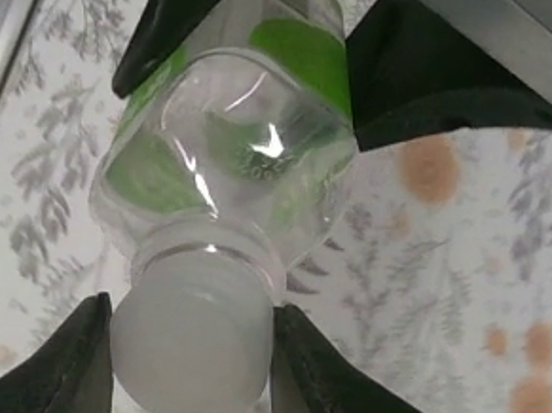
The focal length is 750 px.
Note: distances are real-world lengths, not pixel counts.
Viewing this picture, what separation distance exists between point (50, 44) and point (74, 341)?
303mm

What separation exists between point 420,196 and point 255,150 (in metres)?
0.32

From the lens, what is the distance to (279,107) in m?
0.18

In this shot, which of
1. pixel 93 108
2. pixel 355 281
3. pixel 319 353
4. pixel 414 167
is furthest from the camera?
pixel 414 167

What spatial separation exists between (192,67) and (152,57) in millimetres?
32

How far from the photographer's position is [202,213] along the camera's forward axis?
163 millimetres

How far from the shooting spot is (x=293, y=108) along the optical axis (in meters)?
0.18

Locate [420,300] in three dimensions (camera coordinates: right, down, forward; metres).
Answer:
(0.088, 0.058, 0.470)

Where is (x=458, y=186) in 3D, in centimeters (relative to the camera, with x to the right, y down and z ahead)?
(11.6, -1.3, 49.4)

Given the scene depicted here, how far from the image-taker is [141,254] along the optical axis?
5.87 inches

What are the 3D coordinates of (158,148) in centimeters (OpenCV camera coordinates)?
(-2.8, -1.4, 17.4)

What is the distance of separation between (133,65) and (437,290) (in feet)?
1.03

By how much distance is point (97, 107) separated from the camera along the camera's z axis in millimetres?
391

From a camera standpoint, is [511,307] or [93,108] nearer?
[93,108]

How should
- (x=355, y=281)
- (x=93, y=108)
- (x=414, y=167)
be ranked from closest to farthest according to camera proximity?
(x=93, y=108), (x=355, y=281), (x=414, y=167)

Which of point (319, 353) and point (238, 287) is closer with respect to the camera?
point (319, 353)

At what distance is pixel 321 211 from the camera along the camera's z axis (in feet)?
0.61

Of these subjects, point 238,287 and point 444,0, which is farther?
point 238,287

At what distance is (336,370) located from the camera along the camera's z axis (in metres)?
0.11

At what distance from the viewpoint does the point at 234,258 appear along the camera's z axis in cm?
14.7

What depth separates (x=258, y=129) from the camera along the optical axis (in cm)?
17.6

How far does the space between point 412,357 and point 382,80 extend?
0.936 ft

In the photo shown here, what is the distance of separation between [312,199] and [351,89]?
0.06 meters
